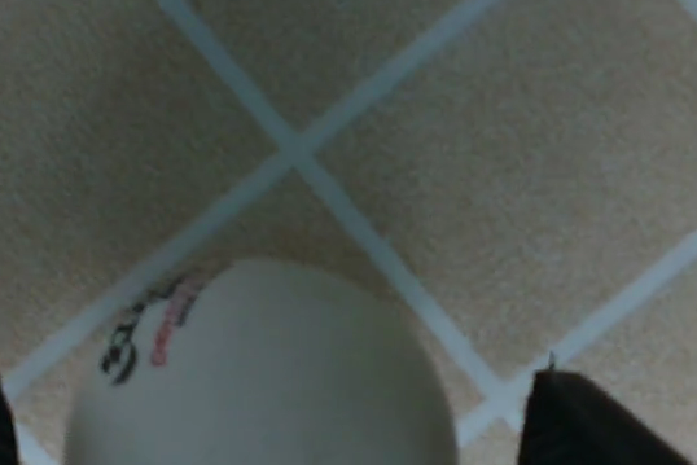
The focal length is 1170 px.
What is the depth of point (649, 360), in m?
0.141
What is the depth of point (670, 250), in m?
0.141
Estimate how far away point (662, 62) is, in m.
0.139
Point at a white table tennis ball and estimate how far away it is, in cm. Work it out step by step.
Pixel: (264, 434)
Opposite edges: (68, 439), (455, 439)
Span in pixels = 455 - 68 = 387 px
True span ≈ 3.7 cm
Depth = focal length · true span / span in pixels = 1170 · 3.7 / 387 = 11.2 cm
